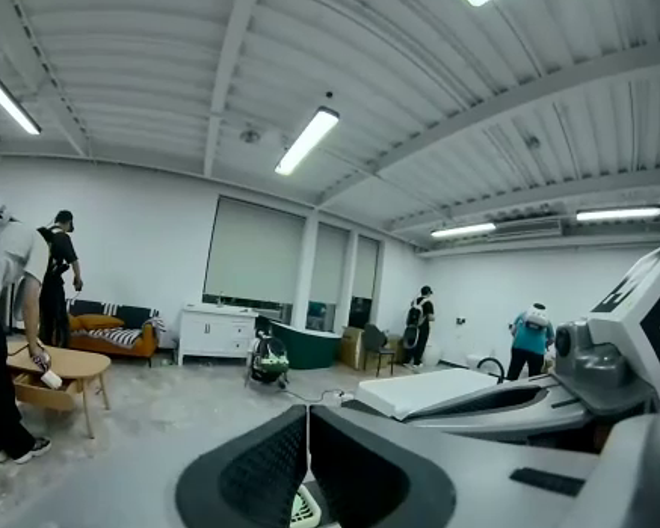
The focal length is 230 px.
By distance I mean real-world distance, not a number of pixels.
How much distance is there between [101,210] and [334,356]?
4.197 m

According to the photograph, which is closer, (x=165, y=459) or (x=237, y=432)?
(x=165, y=459)

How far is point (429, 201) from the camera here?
356.2cm

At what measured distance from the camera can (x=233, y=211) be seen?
3427 mm

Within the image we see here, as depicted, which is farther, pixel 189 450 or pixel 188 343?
pixel 188 343

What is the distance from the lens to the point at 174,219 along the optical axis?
288.3cm

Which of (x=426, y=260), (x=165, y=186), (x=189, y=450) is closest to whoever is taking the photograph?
(x=189, y=450)

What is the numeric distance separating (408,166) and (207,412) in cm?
342.1

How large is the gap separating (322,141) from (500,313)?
416.4cm

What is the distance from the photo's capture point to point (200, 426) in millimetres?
1255

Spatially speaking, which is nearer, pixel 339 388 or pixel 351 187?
pixel 339 388

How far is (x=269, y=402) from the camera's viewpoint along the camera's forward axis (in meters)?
1.921

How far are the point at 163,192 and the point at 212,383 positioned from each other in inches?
109.46

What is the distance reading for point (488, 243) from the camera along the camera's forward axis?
4.009m

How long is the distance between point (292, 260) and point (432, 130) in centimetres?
281.2

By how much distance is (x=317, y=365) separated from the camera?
128.16 inches

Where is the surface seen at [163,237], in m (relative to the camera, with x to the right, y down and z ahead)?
(-2.356, -0.444, 2.781)

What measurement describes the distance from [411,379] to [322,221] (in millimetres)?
3217

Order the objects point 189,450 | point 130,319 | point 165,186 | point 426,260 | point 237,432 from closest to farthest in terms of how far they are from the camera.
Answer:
point 189,450
point 237,432
point 130,319
point 165,186
point 426,260

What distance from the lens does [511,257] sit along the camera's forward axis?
3.785 m

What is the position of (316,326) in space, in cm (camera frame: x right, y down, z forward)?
(-25.0, 119.9, 422.8)

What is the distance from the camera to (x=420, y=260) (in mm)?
5421

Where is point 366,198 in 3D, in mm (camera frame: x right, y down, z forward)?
(608, -1099, 3789)
